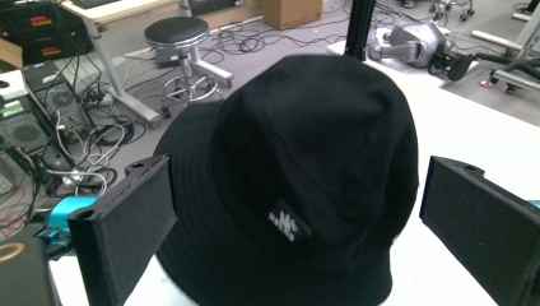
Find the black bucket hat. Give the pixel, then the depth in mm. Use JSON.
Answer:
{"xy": [285, 191], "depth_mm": 188}

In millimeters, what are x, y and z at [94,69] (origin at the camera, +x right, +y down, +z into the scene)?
(-1344, -640, 2103)

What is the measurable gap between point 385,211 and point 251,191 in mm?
103

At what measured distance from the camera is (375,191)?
18.6 centimetres

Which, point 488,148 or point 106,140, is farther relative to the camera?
point 106,140

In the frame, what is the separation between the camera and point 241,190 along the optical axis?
8.40 inches

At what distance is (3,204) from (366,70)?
1.628m

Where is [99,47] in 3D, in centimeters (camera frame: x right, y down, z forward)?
(-90.9, -56.2, 146.5)

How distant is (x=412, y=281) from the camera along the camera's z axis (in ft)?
1.129

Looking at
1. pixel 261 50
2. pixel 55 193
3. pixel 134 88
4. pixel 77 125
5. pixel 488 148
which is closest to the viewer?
pixel 488 148

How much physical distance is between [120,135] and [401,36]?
192.3cm

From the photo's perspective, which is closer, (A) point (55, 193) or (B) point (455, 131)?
(B) point (455, 131)

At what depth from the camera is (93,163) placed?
4.497 feet

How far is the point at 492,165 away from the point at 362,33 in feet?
3.605

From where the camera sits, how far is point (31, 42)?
205.2 cm

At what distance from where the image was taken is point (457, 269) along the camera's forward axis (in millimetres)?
353

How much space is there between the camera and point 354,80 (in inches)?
8.14

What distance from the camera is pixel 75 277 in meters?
0.357
